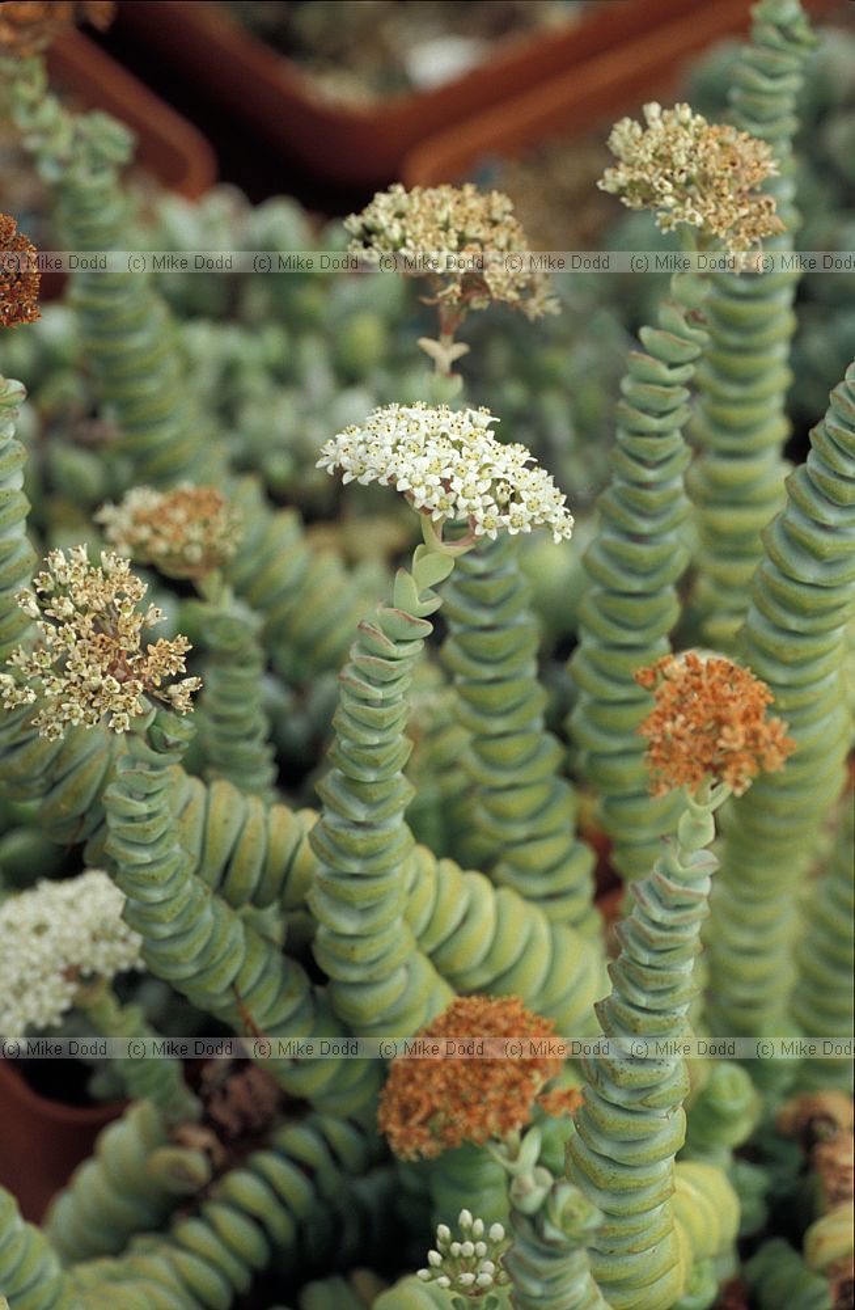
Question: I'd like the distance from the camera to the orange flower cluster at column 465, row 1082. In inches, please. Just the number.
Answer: 15.3

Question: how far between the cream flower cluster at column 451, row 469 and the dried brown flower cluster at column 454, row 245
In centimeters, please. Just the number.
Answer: 5.7

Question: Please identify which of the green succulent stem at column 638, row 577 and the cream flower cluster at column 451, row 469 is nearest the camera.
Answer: cream flower cluster

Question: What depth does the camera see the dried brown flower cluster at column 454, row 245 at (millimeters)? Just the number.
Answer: 426

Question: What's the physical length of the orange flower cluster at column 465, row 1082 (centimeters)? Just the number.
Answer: 3.1

